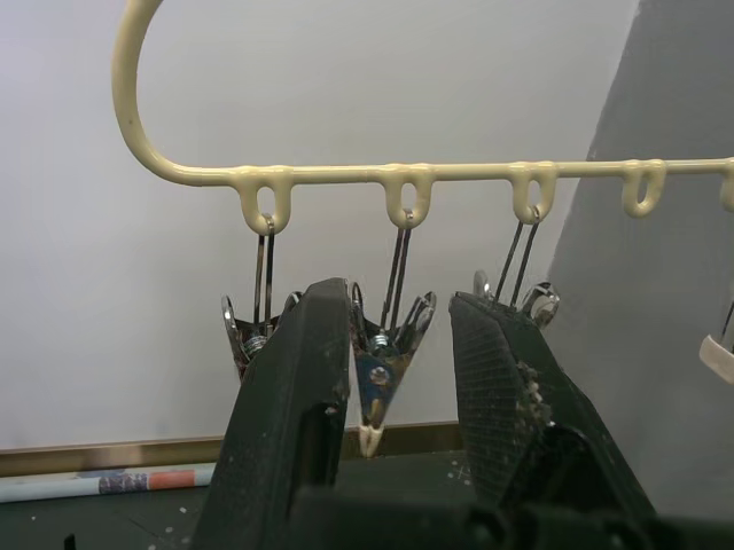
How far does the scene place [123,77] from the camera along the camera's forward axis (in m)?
0.141

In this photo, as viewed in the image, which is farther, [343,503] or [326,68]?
[326,68]

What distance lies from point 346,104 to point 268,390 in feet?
2.072

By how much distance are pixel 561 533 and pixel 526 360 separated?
0.028 meters

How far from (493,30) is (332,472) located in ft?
2.348

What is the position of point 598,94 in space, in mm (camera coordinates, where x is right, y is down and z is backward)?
(372, -288, -721)

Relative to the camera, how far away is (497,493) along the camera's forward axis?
6.7cm

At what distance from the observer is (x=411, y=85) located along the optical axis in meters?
0.648

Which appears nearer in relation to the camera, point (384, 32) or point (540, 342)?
point (540, 342)

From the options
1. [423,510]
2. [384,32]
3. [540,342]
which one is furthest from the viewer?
[384,32]

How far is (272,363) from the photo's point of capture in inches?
2.79

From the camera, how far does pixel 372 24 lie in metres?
0.603

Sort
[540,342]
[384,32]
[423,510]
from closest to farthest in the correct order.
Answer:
[423,510], [540,342], [384,32]

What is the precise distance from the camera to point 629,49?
26.97 inches

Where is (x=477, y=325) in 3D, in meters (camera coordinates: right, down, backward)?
(0.021, 0.010, -0.087)

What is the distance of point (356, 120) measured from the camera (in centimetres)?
65.3

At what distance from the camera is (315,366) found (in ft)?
0.224

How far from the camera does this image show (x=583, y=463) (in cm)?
6.1

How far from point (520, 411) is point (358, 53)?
2.085ft

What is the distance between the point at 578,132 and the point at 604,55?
11.8 centimetres

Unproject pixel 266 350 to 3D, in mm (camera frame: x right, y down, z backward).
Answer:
(-17, 13, -75)

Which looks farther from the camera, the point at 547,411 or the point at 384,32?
the point at 384,32
